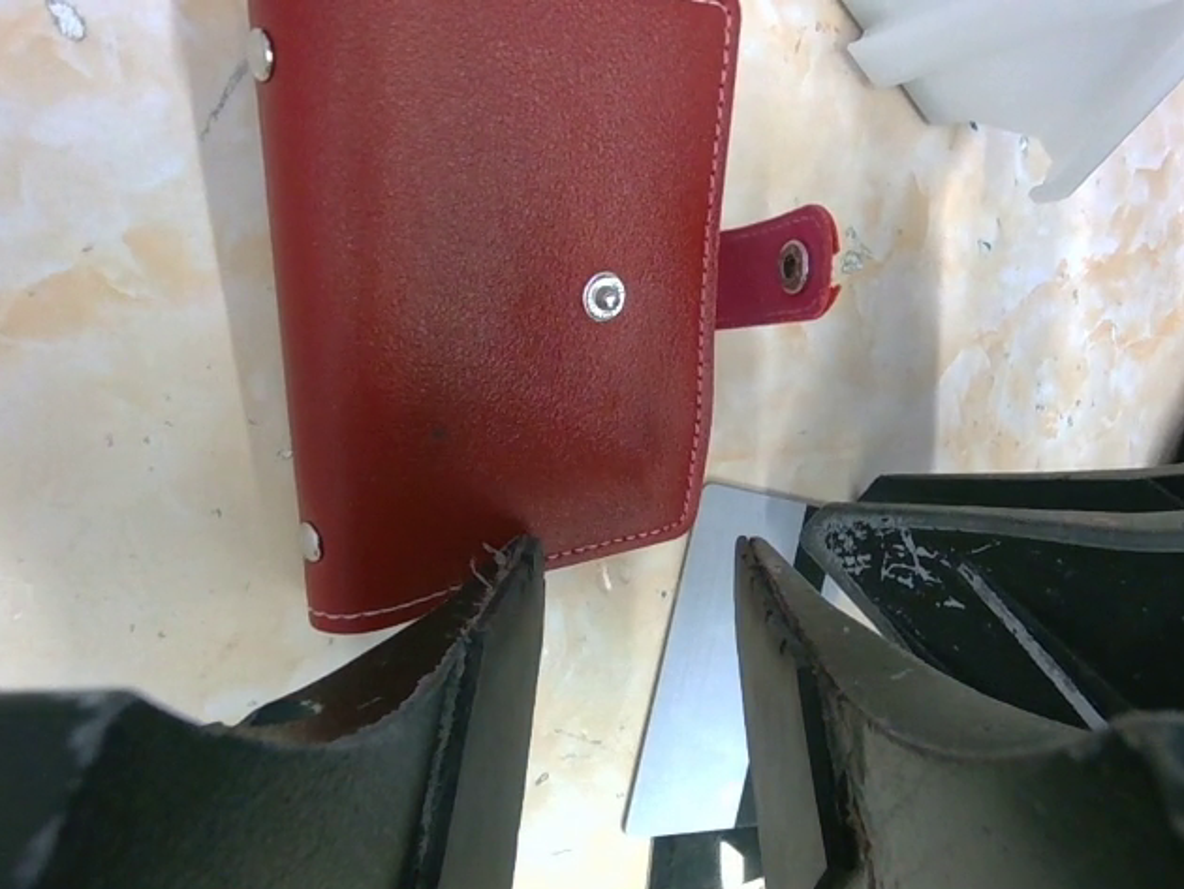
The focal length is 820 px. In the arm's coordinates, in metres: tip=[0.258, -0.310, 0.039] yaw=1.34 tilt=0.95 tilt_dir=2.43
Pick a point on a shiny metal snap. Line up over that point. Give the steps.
Shiny metal snap: at (604, 290)
Going straight down, the gripper lands at: (607, 547)
Gap right in the image ~ -0.007 m
Gap up in the image ~ 0.048 m
Image right, in the arm's axes = (cos(yaw), sin(yaw)) = (cos(1.34), sin(1.34)) = (0.229, 0.973)
Image up, in the arm's axes = (-sin(yaw), cos(yaw)) = (-0.973, 0.229)
Move = gap right * image right + gap up * image up = -0.007 * (0.229, 0.973) + 0.048 * (-0.973, 0.229) = (-0.048, 0.004) m
Goal = tip + move = (0.258, -0.310) + (-0.048, 0.004) = (0.210, -0.306) m
Distance to move = sqrt((-0.048)**2 + 0.004**2) = 0.048 m
Lined up before moving (within 0.02 m)? 0.048 >= 0.02, so no
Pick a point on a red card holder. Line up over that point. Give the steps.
Red card holder: at (498, 130)
Going straight down, the gripper lands at: (607, 547)
Gap right in the image ~ -0.030 m
Gap up in the image ~ 0.070 m
Image right, in the arm's axes = (cos(yaw), sin(yaw)) = (cos(1.34), sin(1.34)) = (0.229, 0.973)
Image up, in the arm's axes = (-sin(yaw), cos(yaw)) = (-0.973, 0.229)
Move = gap right * image right + gap up * image up = -0.030 * (0.229, 0.973) + 0.070 * (-0.973, 0.229) = (-0.075, -0.013) m
Goal = tip + move = (0.258, -0.310) + (-0.075, -0.013) = (0.183, -0.323) m
Distance to move = sqrt((-0.075)**2 + (-0.013)**2) = 0.076 m
Lined up before moving (within 0.02 m)? 0.076 >= 0.02, so no
